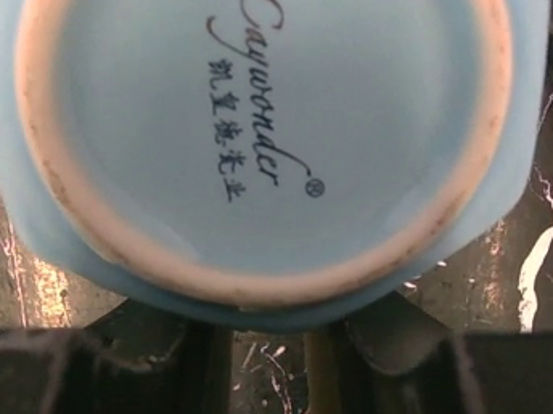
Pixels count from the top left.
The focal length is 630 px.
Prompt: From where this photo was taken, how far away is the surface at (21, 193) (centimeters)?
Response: 7.2 centimeters.

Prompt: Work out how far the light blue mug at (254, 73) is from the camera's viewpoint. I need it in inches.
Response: It's roughly 2.6 inches from the lens.

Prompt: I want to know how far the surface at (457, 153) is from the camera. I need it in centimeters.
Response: 7.2 centimeters or so.

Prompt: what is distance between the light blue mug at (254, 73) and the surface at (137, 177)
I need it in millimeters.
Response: Approximately 18 millimeters.

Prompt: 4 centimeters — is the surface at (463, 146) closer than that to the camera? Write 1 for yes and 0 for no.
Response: 0

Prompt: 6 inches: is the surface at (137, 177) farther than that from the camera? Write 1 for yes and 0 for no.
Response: 0

